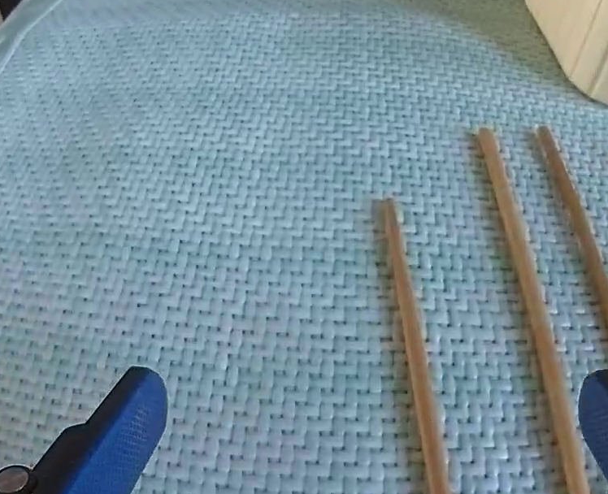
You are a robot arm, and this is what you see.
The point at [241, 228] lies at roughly 0.19m from the camera.
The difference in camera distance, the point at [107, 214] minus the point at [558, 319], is 0.03m.
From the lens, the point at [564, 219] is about 0.19m away.
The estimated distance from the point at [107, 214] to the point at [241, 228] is 0.06m.
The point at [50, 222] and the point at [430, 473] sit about 0.17m from each other.
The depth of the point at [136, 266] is 0.18m.
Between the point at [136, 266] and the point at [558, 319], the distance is 0.16m.
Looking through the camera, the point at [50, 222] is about 0.19m away.
